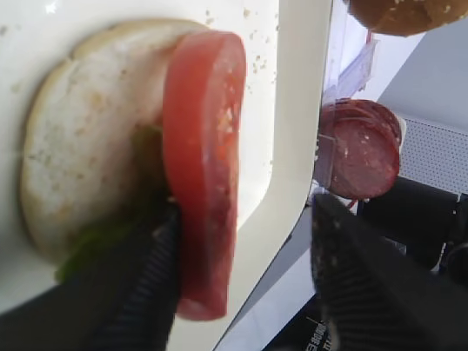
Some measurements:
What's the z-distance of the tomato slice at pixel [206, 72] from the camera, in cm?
Approximately 10.7 cm.
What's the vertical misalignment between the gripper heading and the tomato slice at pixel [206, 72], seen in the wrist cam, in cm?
I'd say 4.4 cm up.
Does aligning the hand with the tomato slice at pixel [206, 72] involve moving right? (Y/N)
N
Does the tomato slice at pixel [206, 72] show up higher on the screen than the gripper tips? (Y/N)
Y.
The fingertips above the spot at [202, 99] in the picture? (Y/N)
N.
